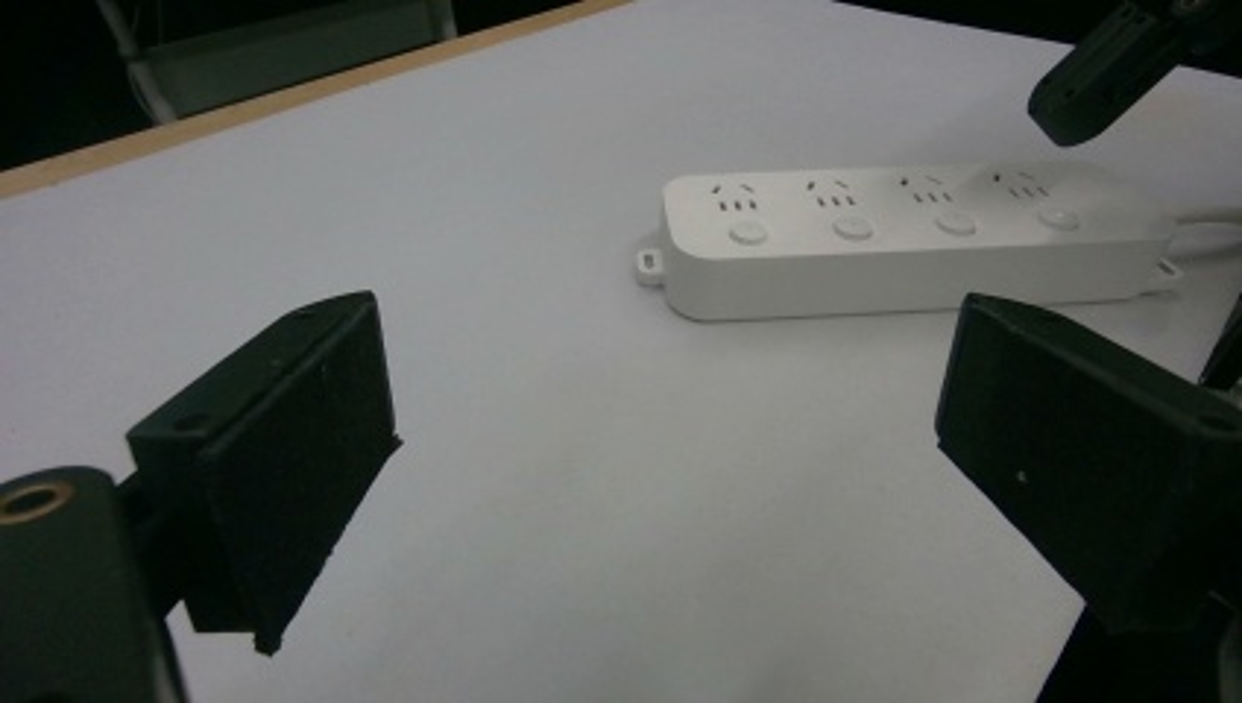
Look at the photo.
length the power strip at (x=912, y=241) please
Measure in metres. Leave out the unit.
0.20

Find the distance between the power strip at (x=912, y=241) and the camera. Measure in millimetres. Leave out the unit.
251

